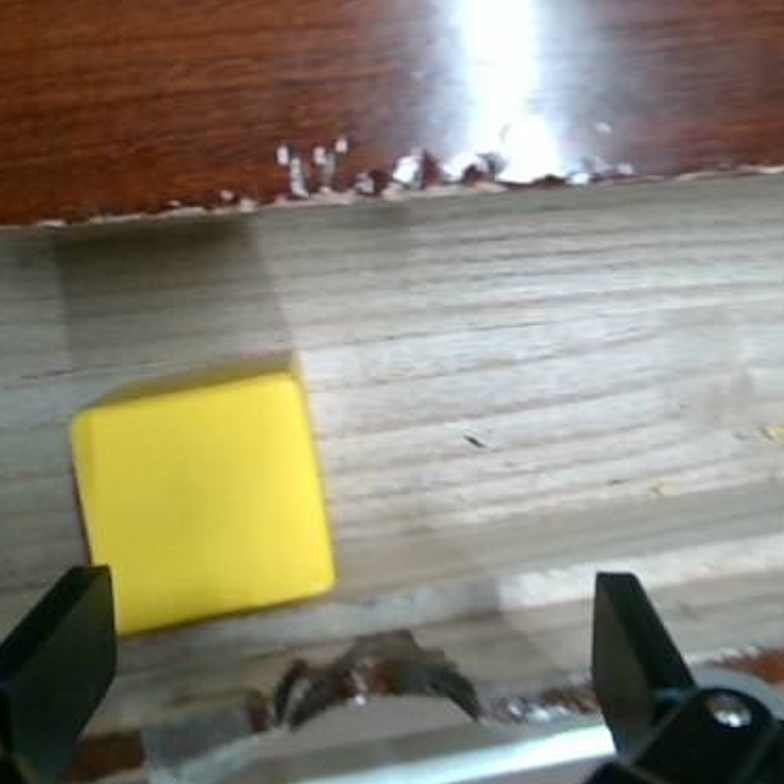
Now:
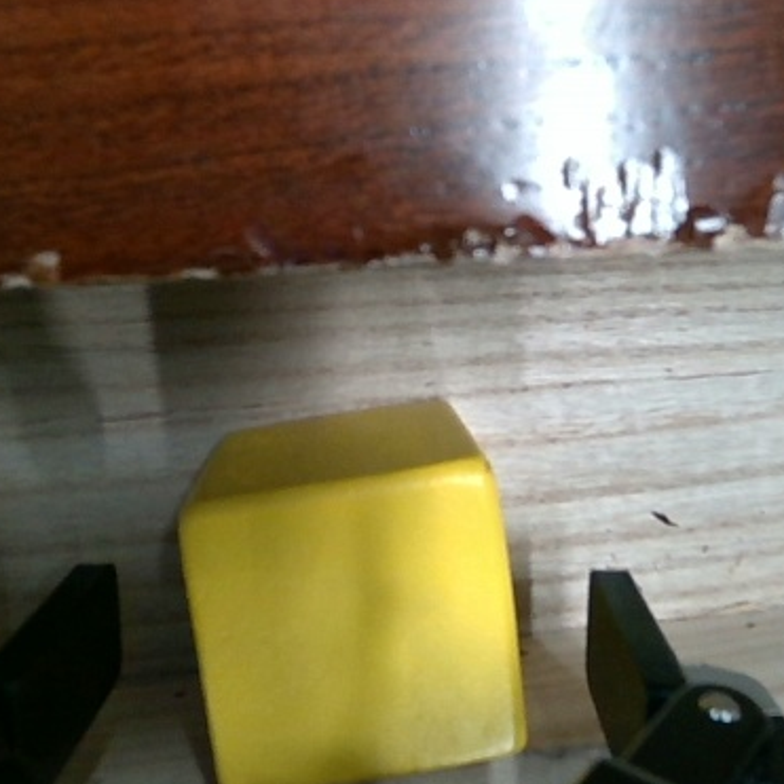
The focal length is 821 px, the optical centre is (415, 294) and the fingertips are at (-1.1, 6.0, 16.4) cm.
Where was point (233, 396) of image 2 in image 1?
[127, 355]
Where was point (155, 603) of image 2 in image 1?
[69, 523]
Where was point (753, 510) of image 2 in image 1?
[546, 432]
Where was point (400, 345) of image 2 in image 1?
[257, 311]
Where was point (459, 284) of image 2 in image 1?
[302, 262]
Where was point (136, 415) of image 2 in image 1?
[50, 372]
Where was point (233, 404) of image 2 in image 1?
[127, 362]
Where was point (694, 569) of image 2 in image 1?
[501, 481]
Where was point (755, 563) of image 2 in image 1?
[550, 475]
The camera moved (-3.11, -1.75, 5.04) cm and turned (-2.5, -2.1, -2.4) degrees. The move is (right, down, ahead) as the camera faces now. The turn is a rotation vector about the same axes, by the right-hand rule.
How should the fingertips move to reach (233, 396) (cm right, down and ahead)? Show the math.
Match in image 1: (127, 355)
Lens distortion: small
Corrected for the turn = (127, 355) rotated by (2.5, 2.1, 2.4) degrees = (159, 307)
Disparity in y = 307 - 396 = -89 px
Pixels from centre = 307 - 294 = 13 px
Depth = (focal length * move down - pixels from centre * move ahead) / disparity = (821 * (-1.75) - 13 * 5.04) / (-89) = (-1436.75 - 65.52) / (-89) = -1502.27 / (-89) = 16.9 cm
Right of the camera = (x - centre x) * depth / focal length = (233 - 415) * 16.9 / 821 = -3.7 cm
Down from the camera = (y - centre y) * depth / focal length = (396 - 294) * 16.9 / 821 = 2.1 cm
Offset = (right, down, depth) - fingertips = (-3.7, 2.1, 16.9) - (-1.1, 6.0, 16.4) = (-2.6, -3.9, 0.5) cm
Between the fingers? no
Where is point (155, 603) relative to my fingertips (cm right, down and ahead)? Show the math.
Match in image 1: (69, 523)
Lens distortion: small
Corrected for the turn = (69, 523) rotated by (2.5, 2.1, 2.4) degrees = (99, 468)
Disparity in y = 468 - 603 = -135 px
Pixels from centre = 468 - 294 = 174 px
Depth = (focal length * move down - pixels from centre * move ahead) / disparity = (821 * (-1.75) - 174 * 5.04) / (-135) = (-1436.75 - 876.96) / (-135) = -2313.71 / (-135) = 17.1 cm
Right of the camera = (x - centre x) * depth / focal length = (155 - 415) * 17.1 / 821 = -5.4 cm
Down from the camera = (y - centre y) * depth / focal length = (603 - 294) * 17.1 / 821 = 6.4 cm
Offset = (right, down, depth) - fingertips = (-5.4, 6.4, 17.1) - (-1.1, 6.0, 16.4) = (-4.3, 0.4, 0.7) cm
Between the fingers? maybe
